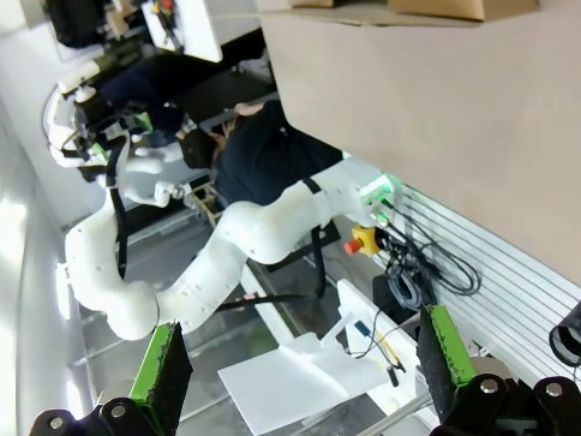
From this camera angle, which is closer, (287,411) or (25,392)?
(287,411)

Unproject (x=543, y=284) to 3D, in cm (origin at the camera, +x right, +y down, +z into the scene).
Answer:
(46.7, 12.0, 71.1)

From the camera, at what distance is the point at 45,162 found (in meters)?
5.568

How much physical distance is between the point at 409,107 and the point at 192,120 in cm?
230.3

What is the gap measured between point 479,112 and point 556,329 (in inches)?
14.68

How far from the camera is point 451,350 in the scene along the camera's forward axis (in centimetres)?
11.4

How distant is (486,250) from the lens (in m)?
0.828

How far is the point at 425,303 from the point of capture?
1.081m

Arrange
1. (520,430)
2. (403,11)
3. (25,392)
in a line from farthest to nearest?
(25,392)
(403,11)
(520,430)

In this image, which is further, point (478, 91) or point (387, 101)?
point (387, 101)

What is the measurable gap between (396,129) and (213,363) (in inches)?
138.95

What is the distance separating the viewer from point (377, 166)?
79.5cm

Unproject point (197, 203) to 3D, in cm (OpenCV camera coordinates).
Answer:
(-107.3, -16.8, 497.9)

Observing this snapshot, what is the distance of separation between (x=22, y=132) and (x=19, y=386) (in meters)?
4.003

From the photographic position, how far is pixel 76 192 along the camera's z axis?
597.7 cm

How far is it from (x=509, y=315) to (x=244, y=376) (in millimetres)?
828

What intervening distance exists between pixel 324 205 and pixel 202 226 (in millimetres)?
4593

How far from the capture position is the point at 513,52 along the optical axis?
41.6cm

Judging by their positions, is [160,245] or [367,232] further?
[160,245]

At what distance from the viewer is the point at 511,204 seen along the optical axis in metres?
0.530

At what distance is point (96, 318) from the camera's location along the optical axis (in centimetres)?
456.4

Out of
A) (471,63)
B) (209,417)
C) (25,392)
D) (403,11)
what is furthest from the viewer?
(209,417)

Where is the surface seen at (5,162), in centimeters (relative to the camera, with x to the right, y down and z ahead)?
(-341.1, -67.5, 445.3)
